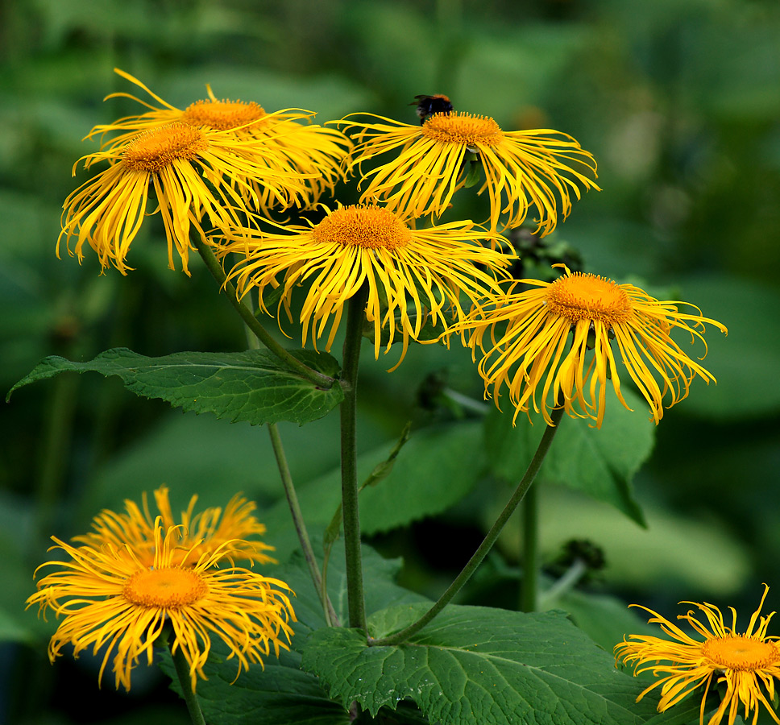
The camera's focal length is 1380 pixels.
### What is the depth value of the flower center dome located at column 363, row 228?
I'd say 36.2 cm.

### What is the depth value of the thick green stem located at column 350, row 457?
I'd say 38.1 cm.

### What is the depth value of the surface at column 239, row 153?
I'd say 37.9 cm.

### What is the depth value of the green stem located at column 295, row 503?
I'd say 41.0 cm.

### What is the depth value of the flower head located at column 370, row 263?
I'd say 35.7 cm.

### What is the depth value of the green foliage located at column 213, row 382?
I'd say 37.1 cm.

